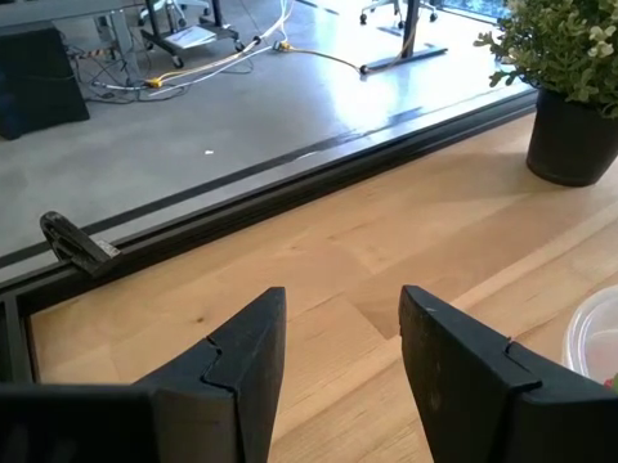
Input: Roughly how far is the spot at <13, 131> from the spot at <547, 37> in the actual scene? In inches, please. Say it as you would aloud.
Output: One hundred three inches.
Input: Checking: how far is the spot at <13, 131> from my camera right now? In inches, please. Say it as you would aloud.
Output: Eighty-seven inches.
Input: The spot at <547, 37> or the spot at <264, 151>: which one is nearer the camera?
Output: The spot at <547, 37>.
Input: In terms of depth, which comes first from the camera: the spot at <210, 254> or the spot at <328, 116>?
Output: The spot at <210, 254>.
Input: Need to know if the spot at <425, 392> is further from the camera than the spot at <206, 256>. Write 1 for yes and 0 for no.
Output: 0
